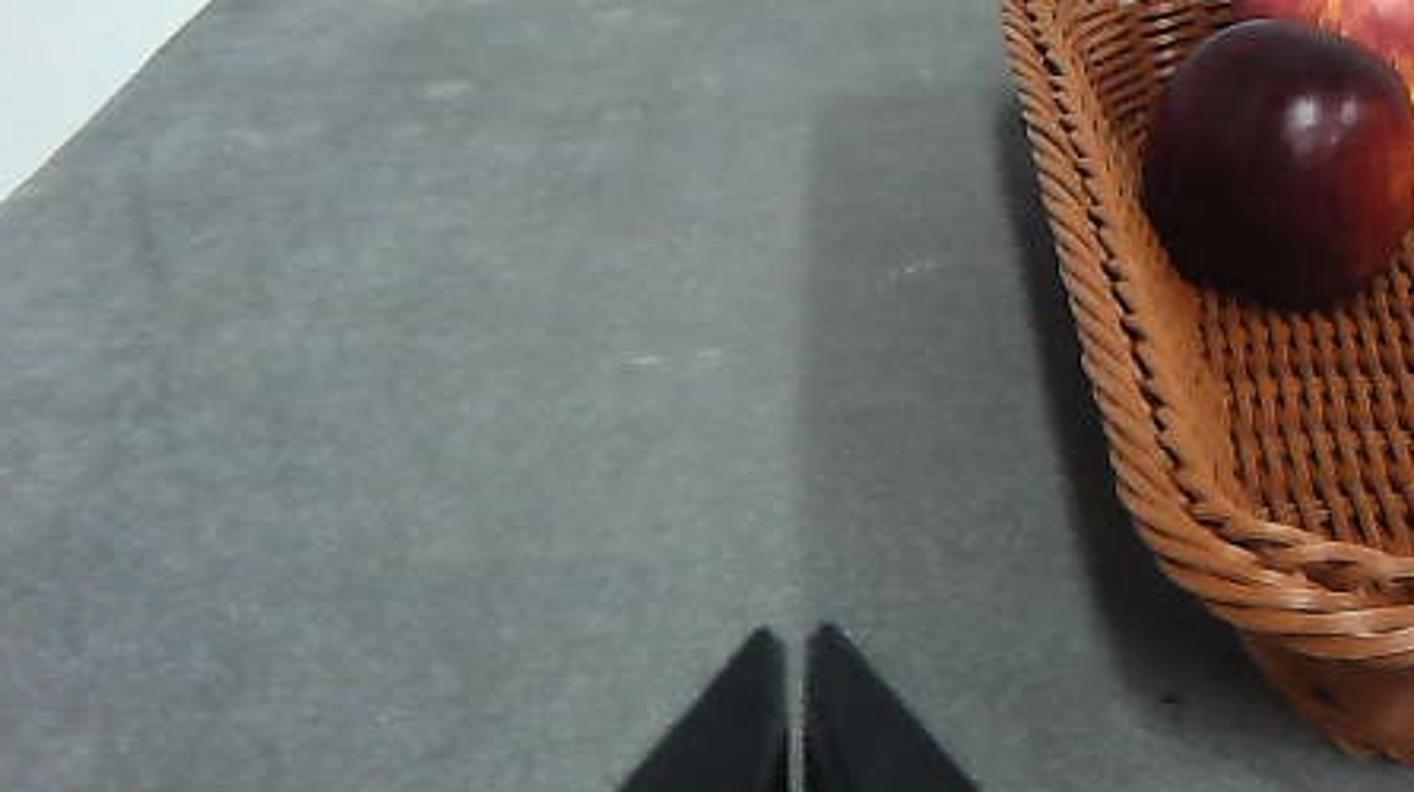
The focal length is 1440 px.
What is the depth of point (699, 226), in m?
0.428
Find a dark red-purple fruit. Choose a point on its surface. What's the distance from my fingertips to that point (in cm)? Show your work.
Where the fingertips would meet: at (808, 670), depth: about 12.3 cm
Dark red-purple fruit: at (1285, 140), depth: about 32.1 cm
Ahead = object depth - fingertip depth = 32.1 - 12.3 = 19.8 cm
Right of the fingertips: about 10.7 cm
Down from the fingertips: about -7.1 cm
Distance = sqrt(ahead^2 + right^2 + down^2) = sqrt(19.8^2 + 10.7^2 + (-7.1)^2) = 23.6 cm
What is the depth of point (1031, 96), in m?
0.346
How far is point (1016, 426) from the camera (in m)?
0.335
